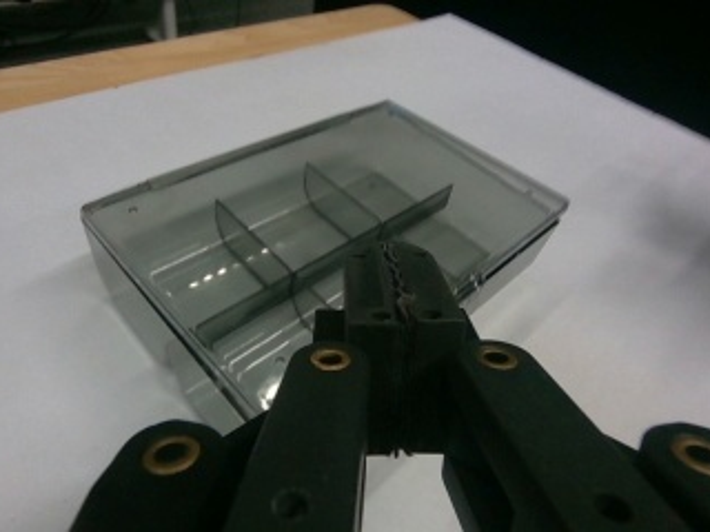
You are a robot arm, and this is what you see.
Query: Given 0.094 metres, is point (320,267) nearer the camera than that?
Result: No.
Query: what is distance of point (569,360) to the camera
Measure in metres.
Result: 0.24 metres.
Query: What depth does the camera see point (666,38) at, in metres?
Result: 0.75 metres.
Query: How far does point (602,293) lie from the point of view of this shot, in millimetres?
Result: 279 millimetres.
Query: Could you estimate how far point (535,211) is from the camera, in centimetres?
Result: 25 centimetres.
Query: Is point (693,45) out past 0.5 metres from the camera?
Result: Yes.
